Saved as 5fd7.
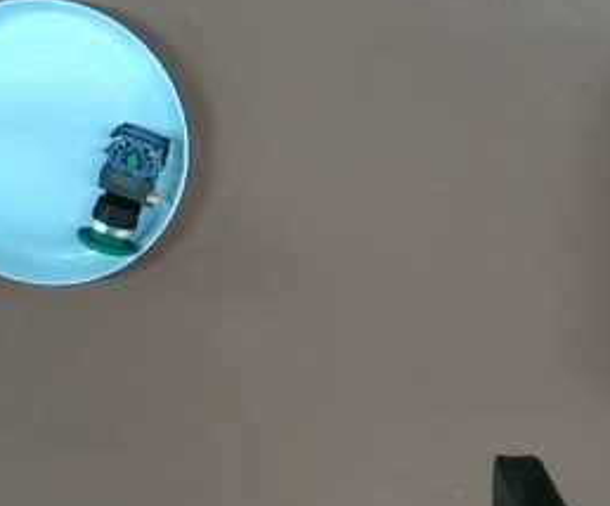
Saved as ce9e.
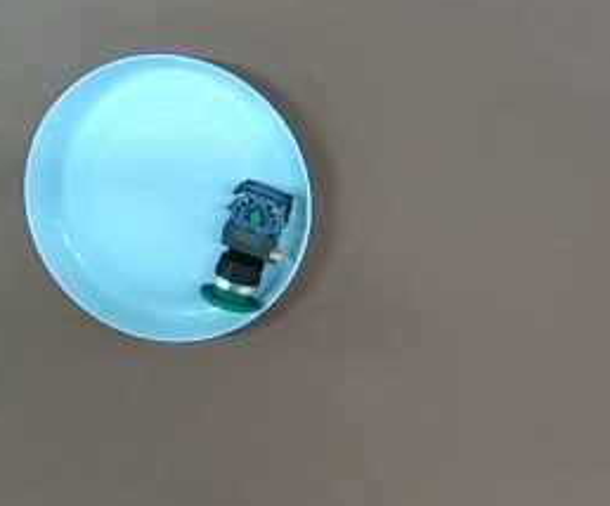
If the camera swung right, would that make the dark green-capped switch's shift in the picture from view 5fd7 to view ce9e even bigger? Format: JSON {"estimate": "no"}
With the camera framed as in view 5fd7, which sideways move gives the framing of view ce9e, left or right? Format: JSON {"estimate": "left"}
